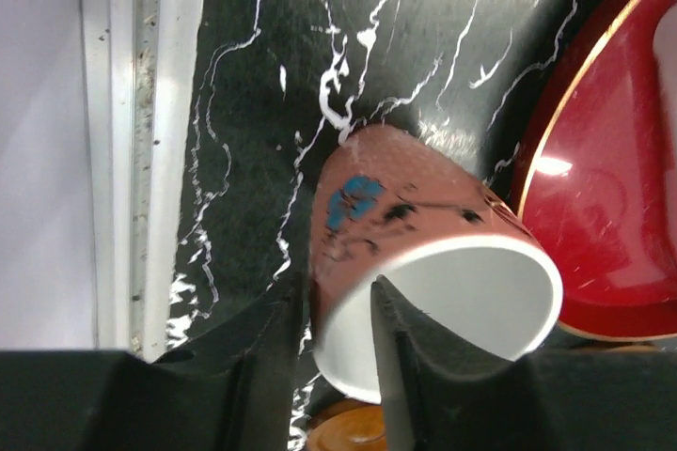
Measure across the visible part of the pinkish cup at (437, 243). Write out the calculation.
Actual size ~ 6.7 cm
Edges: (308, 285), (517, 218)
Apparent size = sqrt((517 - 308)**2 + (285 - 218)**2) = 219 px
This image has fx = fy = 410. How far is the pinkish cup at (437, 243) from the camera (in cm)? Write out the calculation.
Distance = focal length * actual size / apparent size = 410 * 6.7 / 219 = 12.5 cm
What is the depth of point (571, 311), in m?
0.29
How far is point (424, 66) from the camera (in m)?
0.18
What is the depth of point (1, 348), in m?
0.18
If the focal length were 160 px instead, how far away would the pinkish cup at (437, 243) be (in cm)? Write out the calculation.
Distance = focal length * actual size / apparent size = 160 * 6.7 / 219 = 4.9 cm
